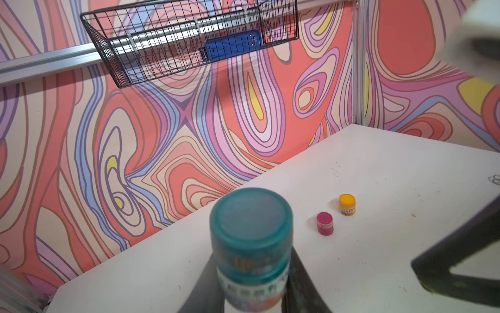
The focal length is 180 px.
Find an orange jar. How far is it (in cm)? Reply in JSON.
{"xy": [347, 204], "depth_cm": 39.4}
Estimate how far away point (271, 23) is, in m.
0.515
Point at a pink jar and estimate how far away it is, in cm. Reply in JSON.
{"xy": [324, 223], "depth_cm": 36.6}
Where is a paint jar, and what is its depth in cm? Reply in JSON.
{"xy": [251, 244], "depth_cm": 5.9}
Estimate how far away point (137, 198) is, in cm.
49.6
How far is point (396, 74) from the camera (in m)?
0.615
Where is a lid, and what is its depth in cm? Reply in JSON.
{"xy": [250, 214], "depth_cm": 7.1}
